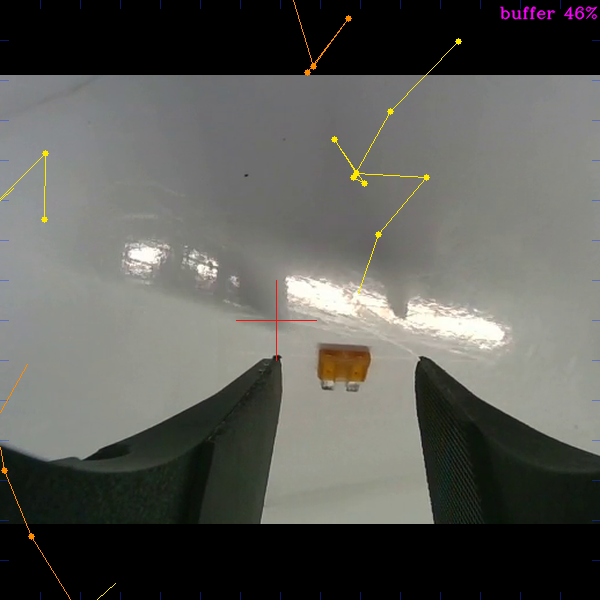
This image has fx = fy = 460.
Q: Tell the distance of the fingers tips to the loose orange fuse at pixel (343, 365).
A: The loose orange fuse at pixel (343, 365) lies roughly 2.0 centimeters from the fingertips.
